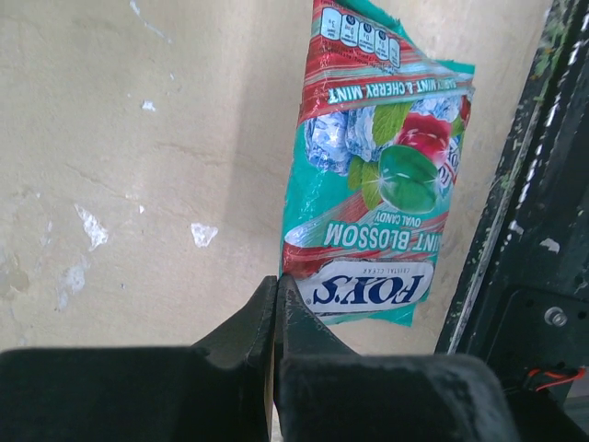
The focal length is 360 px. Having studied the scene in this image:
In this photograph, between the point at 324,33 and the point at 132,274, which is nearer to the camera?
the point at 324,33

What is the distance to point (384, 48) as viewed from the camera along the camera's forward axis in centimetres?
14.9

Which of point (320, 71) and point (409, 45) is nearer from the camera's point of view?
point (320, 71)

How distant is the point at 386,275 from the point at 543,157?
0.145 m

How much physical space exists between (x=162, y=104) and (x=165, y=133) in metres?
0.018

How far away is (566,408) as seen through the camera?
11.05 inches

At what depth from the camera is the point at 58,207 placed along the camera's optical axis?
0.746 feet

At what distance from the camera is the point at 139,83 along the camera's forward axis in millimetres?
214

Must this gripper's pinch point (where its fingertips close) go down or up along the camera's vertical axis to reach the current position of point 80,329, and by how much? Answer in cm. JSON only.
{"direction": "down", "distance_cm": 4.8}

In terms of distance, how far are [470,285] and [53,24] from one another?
0.315 m

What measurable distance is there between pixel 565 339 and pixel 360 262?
196 mm

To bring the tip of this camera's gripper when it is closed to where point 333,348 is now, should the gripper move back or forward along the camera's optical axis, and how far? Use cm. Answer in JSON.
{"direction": "back", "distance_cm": 11.4}

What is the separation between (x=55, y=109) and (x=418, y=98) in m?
0.209

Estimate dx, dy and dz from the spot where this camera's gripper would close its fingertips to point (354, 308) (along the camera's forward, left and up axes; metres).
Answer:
(0.033, -0.036, -0.018)

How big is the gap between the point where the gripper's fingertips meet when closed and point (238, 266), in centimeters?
9.9

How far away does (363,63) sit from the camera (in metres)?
0.143

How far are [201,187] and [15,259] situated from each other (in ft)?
0.435

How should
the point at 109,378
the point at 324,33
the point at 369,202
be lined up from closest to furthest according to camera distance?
the point at 109,378 < the point at 324,33 < the point at 369,202

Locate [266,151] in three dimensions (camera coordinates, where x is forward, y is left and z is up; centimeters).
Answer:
(22.6, 2.1, 4.6)

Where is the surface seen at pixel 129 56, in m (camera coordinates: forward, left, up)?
(0.211, 0.101, 0.099)

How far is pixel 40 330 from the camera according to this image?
0.801 ft

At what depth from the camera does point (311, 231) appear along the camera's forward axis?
0.476 feet

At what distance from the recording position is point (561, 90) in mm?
225

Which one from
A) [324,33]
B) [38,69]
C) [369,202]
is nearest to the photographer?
[324,33]

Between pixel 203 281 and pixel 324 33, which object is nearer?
pixel 324 33

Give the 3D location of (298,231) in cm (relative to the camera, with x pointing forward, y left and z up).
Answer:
(14.3, 0.0, -0.3)

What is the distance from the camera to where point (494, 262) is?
250mm
